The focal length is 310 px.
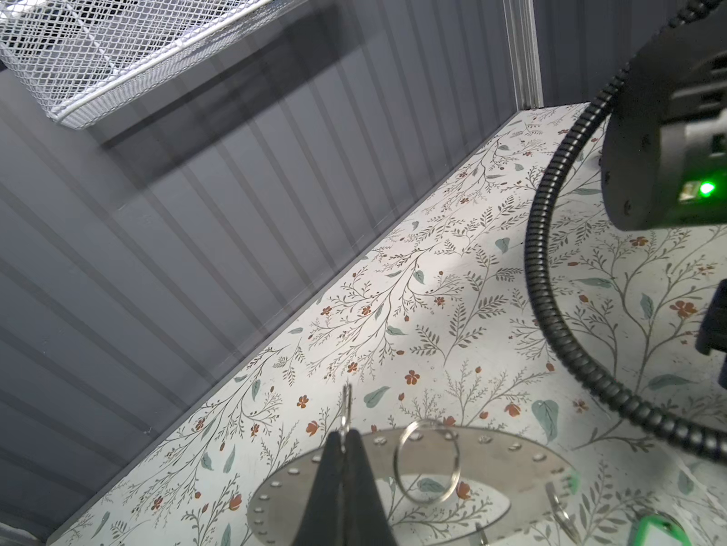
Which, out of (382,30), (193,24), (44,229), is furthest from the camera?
(382,30)

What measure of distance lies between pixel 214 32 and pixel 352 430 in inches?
14.11

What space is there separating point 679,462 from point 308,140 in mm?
514

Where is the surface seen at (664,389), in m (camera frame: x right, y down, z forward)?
(0.227, 0.082, 0.250)

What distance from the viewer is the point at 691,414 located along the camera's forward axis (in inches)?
9.19

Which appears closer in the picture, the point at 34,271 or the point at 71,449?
the point at 34,271

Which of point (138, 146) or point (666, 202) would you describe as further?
point (138, 146)

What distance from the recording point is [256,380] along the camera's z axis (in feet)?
1.458

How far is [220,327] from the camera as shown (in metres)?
0.491

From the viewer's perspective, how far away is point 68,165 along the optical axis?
33.4 cm

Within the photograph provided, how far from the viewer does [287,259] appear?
0.527 metres

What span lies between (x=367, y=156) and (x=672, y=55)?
18.82 inches

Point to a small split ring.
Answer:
[347, 412]

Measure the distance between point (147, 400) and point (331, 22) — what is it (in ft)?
2.006

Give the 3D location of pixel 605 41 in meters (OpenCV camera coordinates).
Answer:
(0.445, -0.400, 0.601)

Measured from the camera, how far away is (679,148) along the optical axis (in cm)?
11.4

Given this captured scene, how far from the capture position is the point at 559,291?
34.7 centimetres

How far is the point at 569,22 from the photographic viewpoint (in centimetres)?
62.0
